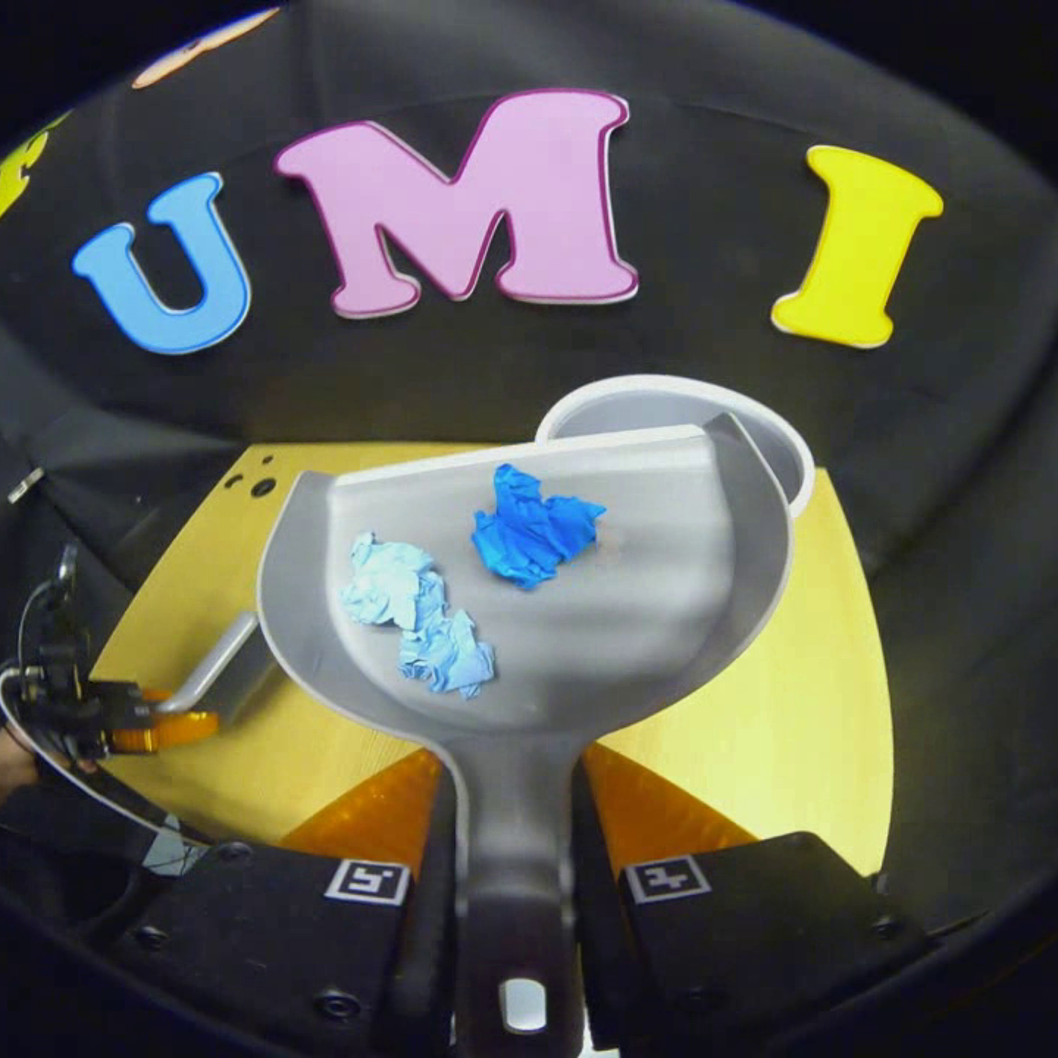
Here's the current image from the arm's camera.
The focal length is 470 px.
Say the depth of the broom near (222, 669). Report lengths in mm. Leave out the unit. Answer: 338
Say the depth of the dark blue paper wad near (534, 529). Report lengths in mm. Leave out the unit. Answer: 187
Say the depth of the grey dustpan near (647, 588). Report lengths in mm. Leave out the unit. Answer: 171
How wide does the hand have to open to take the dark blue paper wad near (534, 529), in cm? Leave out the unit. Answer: 5
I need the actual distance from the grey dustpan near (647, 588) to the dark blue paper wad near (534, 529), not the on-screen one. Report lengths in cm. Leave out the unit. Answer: 5
